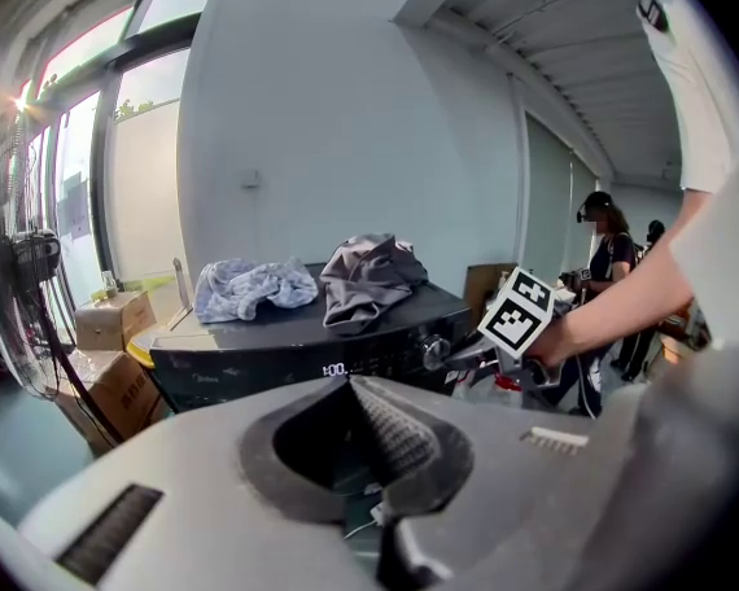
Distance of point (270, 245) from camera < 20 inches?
nope

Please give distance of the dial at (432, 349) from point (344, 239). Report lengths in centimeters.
77.0

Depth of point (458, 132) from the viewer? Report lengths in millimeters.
951

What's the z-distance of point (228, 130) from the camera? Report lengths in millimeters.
574

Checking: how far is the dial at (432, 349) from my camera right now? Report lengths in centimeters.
32.8

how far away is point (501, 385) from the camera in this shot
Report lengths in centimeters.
72.6

